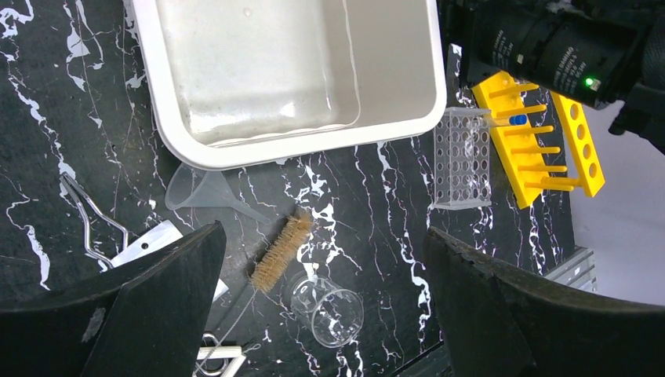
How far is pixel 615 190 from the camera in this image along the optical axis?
590 mm

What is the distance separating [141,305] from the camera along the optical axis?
0.277ft

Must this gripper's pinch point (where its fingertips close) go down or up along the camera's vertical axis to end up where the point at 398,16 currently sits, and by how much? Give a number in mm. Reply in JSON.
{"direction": "up", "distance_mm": 166}

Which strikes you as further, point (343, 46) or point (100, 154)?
point (343, 46)

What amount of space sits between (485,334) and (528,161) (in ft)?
1.758

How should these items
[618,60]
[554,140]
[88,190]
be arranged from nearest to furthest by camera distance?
[618,60] → [88,190] → [554,140]

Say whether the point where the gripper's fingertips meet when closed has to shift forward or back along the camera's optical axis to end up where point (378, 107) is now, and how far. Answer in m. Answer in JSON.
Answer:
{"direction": "forward", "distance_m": 0.179}

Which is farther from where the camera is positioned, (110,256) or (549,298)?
(110,256)

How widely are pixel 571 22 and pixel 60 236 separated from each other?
0.428 m

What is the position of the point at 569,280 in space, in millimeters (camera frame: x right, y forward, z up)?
(465, 639, -169)

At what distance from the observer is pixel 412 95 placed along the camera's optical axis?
28.8 centimetres

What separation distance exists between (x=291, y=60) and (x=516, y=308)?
0.339 m

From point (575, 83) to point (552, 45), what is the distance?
0.107ft

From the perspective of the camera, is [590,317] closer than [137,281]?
Yes

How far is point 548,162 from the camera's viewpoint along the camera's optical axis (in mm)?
586

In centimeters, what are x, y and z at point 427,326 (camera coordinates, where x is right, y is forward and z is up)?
(14.4, 47.9, -19.1)

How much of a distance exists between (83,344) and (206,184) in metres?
0.255

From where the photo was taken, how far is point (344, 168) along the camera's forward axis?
401mm

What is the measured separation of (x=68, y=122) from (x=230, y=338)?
0.250 m

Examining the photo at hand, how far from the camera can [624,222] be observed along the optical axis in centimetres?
59.5

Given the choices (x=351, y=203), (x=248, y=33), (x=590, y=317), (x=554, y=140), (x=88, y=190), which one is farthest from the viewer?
(x=554, y=140)

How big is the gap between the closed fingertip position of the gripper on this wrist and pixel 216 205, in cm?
21.2

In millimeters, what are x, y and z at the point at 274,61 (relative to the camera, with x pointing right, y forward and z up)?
(-54, 353, 136)

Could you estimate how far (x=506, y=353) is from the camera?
81 mm

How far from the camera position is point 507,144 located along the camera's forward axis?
0.514 m

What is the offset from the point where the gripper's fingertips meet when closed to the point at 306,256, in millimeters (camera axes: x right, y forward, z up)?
(-20, 236, -55)

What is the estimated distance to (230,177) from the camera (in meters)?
0.343
